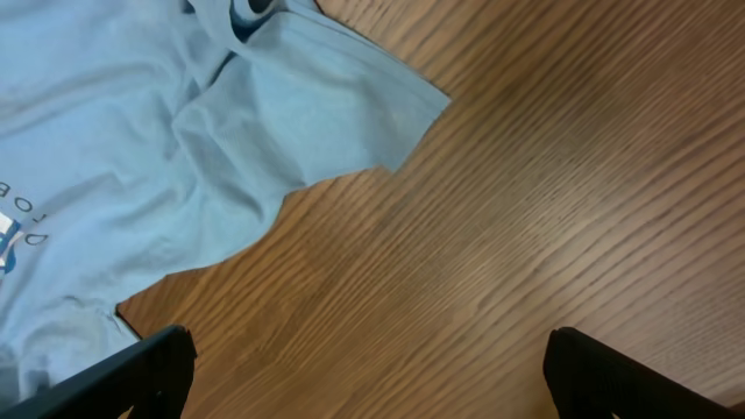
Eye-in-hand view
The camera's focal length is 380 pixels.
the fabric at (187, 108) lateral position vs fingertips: 0.115m to the left
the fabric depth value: 0.237m
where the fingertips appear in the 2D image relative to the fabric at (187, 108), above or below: below
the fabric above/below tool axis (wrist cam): 0.030m up
